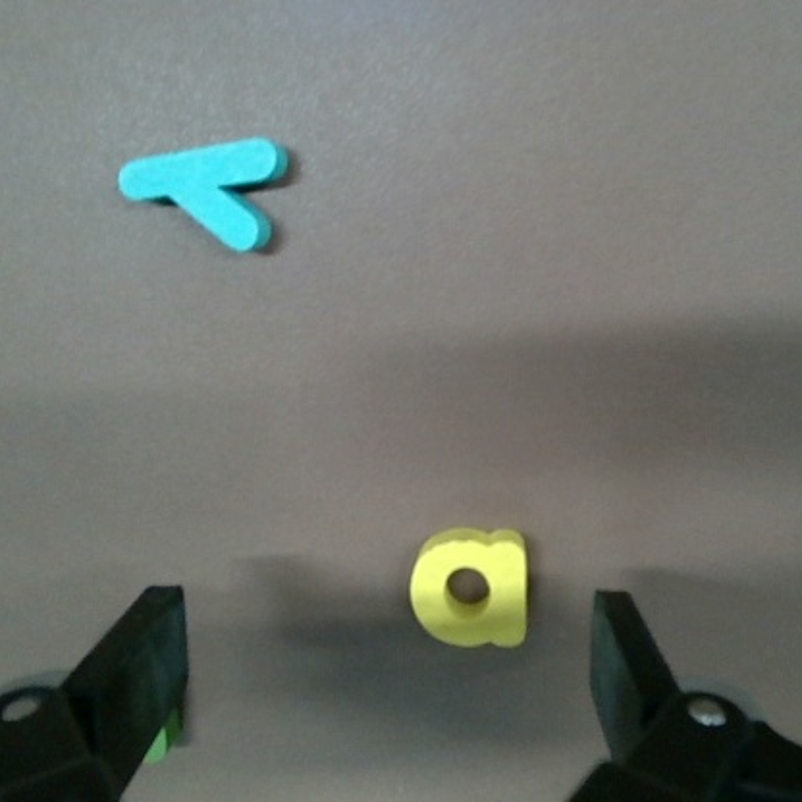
Prompt: which way to nudge the arm for the yellow letter seen at [492, 619], left or right
Use a full sentence.
Response: To reach the yellow letter seen at [492, 619], the hand has to go right.

